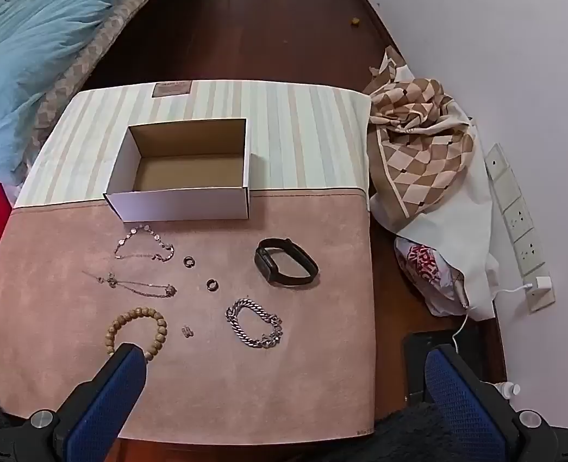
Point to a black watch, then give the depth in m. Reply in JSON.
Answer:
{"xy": [286, 262], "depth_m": 0.412}

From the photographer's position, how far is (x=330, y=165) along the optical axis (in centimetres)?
49.3

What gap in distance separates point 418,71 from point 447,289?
0.950m

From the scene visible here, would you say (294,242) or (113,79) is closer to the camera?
(294,242)

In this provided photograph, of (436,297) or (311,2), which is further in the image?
(311,2)

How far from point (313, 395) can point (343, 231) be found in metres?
0.212

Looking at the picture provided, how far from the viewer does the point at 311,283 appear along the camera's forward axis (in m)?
0.401

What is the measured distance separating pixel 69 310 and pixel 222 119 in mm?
326

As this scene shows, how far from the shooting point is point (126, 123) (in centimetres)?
52.6

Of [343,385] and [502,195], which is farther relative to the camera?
[502,195]

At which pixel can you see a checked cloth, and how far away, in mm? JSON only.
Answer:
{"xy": [424, 142], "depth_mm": 852}

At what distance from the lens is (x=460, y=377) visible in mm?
82

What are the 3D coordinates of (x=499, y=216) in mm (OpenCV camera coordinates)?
(570, -45, 758)

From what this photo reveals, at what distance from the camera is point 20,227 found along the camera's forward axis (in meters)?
0.416

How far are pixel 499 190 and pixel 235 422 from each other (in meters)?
0.829

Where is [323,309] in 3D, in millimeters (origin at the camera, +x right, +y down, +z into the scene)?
(47, 92, 385)

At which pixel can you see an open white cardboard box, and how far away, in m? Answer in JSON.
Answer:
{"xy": [185, 203], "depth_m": 0.398}

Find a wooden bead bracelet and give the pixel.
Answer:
(137, 326)

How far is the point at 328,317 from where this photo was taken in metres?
0.382

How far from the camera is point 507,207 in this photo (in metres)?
0.721

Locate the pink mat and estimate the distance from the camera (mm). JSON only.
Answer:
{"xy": [315, 371], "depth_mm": 350}

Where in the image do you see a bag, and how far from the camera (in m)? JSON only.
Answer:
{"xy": [429, 268], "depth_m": 0.716}

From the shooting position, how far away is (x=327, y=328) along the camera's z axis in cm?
37.5
